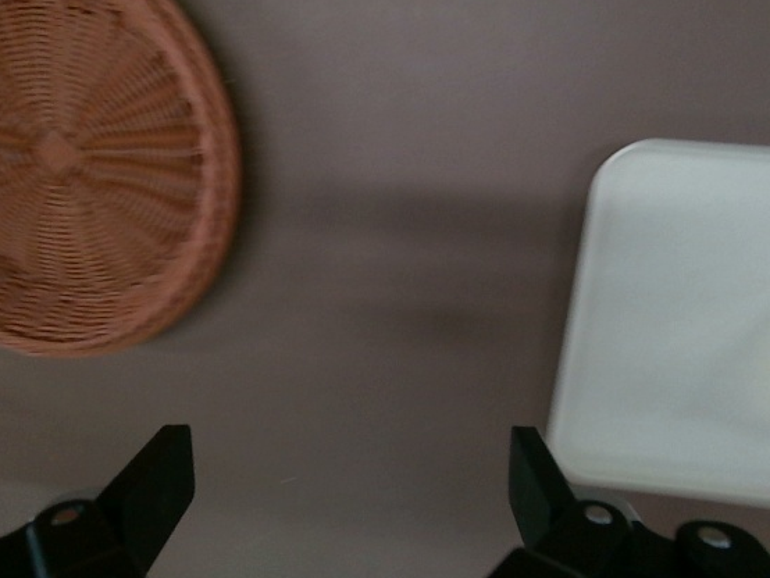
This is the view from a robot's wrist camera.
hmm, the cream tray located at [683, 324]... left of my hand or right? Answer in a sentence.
With respect to the fingers, the cream tray located at [683, 324] is located on the right.

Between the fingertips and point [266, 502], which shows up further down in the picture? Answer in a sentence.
Point [266, 502] is further down in the picture.

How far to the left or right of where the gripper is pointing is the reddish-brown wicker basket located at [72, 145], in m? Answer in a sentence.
Measured left/right from the fingertips, the reddish-brown wicker basket located at [72, 145] sits 0.223 meters to the left.

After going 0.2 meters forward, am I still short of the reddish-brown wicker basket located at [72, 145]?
yes

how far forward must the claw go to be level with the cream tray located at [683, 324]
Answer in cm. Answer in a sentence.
The forward offset of the cream tray located at [683, 324] from the gripper's fingertips along the gripper's axis is 21.9 centimeters.

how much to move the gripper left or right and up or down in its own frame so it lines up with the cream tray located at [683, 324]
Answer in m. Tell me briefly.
Go 0.220 meters to the right and 0.030 meters down.

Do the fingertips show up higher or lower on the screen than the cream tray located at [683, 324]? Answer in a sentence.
In the image, the fingertips appear lower than the cream tray located at [683, 324].

